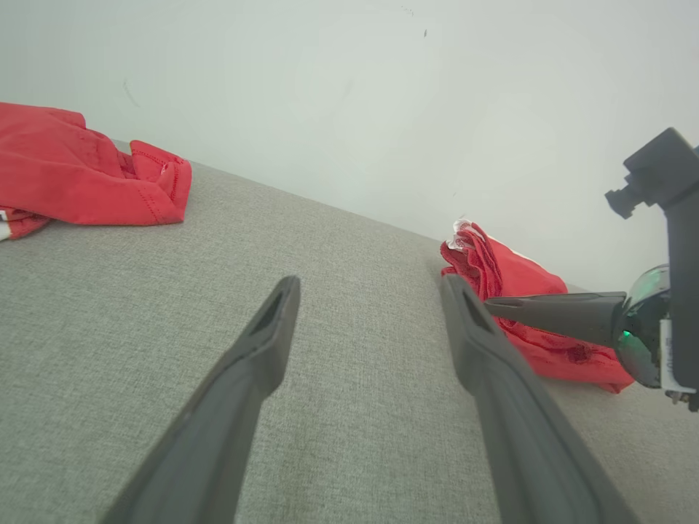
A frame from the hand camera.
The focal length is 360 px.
Query: camera to the point at column 648, row 262 distance pls
Measure in millimeters. Number only.
Result: 693
Query: Compute the depth of the point at column 126, row 351 in camera coordinates. Measure in millimeters. Number only.
Result: 202
Query: How far back from the lens is the point at column 386, row 89 in millimeters? Number only.
Result: 567
Query: Tell me the distance from the viewpoint to the point at column 550, row 381. Measure in millimeters. Number only.
Result: 287
Query: The point at column 624, row 307 and the point at column 353, row 237: which one is nearer to the camera?
Result: point at column 624, row 307
Query: Compute the depth of the point at column 100, row 376 in camera coordinates. Measure in millimeters. Number only.
Result: 188
